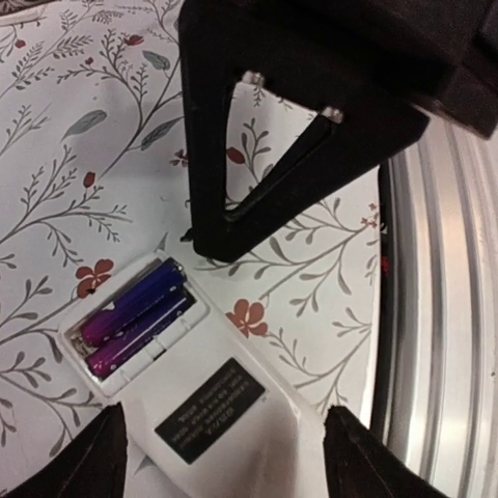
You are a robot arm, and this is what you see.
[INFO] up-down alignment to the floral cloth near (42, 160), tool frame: 5.8 cm up.
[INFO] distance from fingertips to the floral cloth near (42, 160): 14.2 cm.
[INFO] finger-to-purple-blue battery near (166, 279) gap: 5.4 cm.
